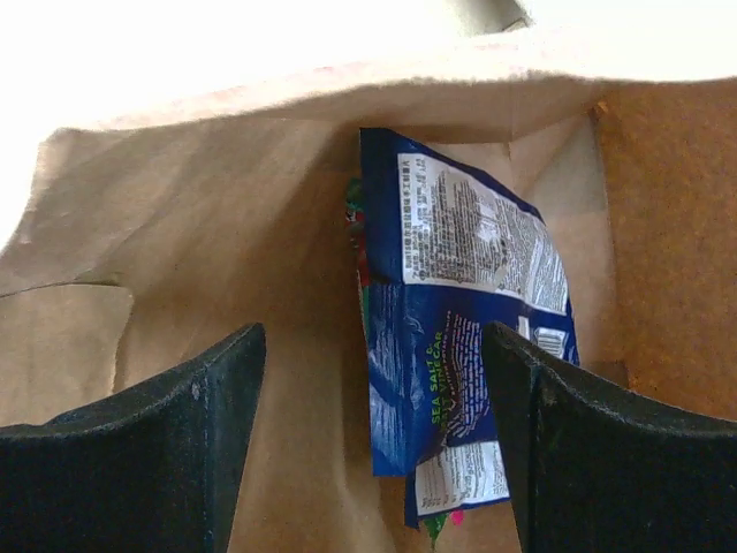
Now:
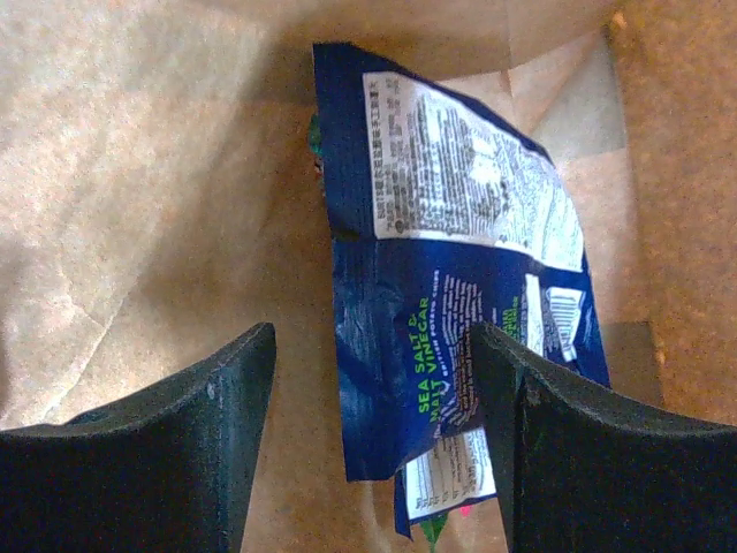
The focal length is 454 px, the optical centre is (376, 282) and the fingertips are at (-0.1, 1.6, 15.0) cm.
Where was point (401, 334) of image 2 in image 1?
[420, 360]
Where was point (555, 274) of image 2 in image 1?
[543, 316]
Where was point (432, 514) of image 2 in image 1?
[435, 513]
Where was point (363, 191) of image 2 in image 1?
[395, 246]
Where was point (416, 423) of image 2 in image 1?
[429, 431]
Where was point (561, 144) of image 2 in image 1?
[551, 203]
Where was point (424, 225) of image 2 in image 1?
[441, 274]
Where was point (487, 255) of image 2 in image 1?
[488, 299]
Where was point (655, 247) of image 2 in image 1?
[630, 296]
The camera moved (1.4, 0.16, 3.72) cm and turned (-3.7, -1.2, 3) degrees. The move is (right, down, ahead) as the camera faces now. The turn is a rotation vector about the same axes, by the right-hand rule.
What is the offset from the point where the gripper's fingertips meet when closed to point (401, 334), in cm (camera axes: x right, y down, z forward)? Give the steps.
In image 1: (420, 360)
Lens distortion: small
Without the rotation = (420, 360) rotated by (3.7, 1.2, -3) degrees = (432, 328)
Disparity in x = 432 - 401 = 31 px
Pixels from centre = 432 - 376 = 56 px
Depth = (focal length · move right - pixels from centre · move ahead) / disparity = (454 · 1.4 - 56 · 3.72) / 31 = (635.6 - 208.32) / 31 = 427.28 / 31 = 13.8 cm
Right of the camera = (x - centre x) · depth / focal length = (401 - 376) · 13.8 / 454 = 0.8 cm
Down from the camera = (y - centre y) · depth / focal length = (334 - 282) · 13.8 / 454 = 1.6 cm
From the fingertips = (right, down, depth) - fingertips = (0.8, 1.6, 13.8) - (-0.1, 1.6, 15.0) = (0.9, 0.0, -1.2) cm
Would the fingertips close on that exact spot? yes
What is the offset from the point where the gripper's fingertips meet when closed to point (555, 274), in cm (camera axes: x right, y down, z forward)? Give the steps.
In image 1: (543, 316)
Lens distortion: small
Without the rotation = (543, 316) rotated by (3.7, 1.2, -3) degrees = (554, 278)
Disparity in y = 278 - 274 = 4 px, too small to triangulate
Depth ≈ 22.4 cm
Right of the camera = (x - centre x) · depth / focal length = (555 - 376) · 22.4 / 454 = 8.8 cm
Down from the camera = (y - centre y) · depth / focal length = (274 - 282) · 22.4 / 454 = -0.4 cm
From the fingertips = (right, down, depth) - fingertips = (8.8, -0.4, 22.4) - (-0.1, 1.6, 15.0) = (8.9, -2.0, 7.4) cm
Would the fingertips close on that exact spot? no
